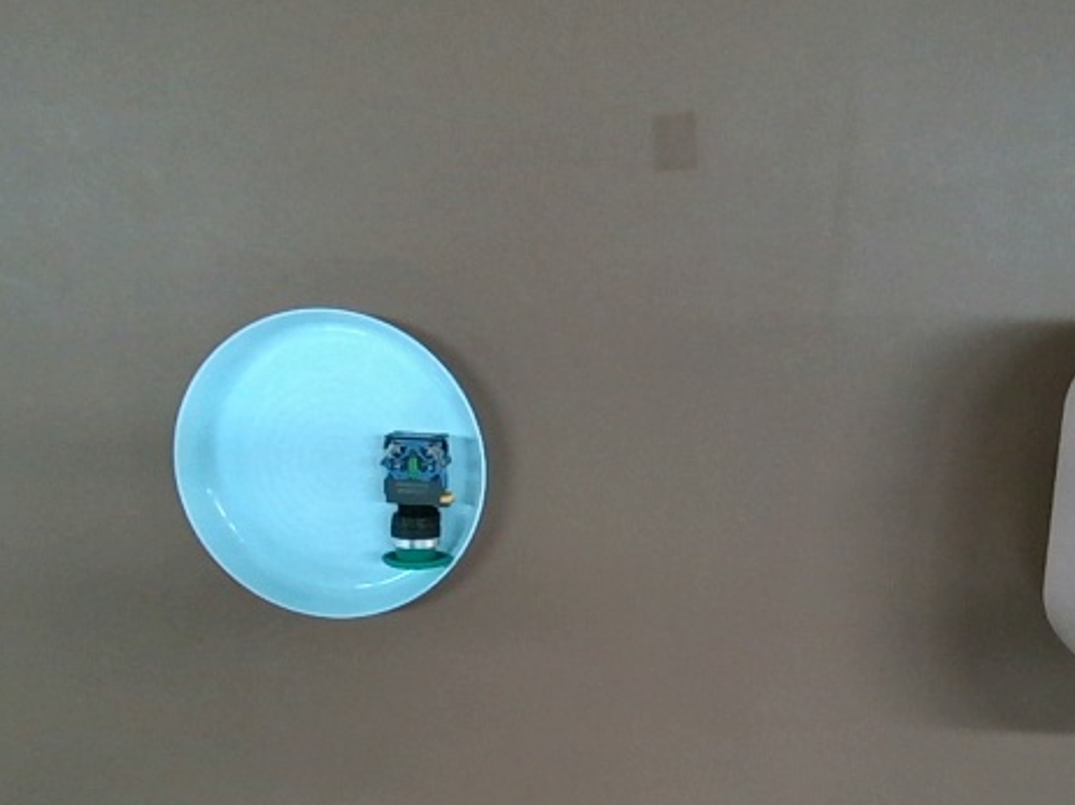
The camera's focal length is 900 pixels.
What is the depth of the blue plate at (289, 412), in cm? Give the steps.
Physical span ≈ 18.3 cm
Opposite edges: (330, 310), (330, 615)
Apparent span = 615 - 310 = 305 px
Depth = focal length × physical span / apparent span = 900 × 18.3 / 305 = 54.0 cm
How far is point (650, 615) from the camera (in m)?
0.561
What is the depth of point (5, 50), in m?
0.496
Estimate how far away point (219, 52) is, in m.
0.492
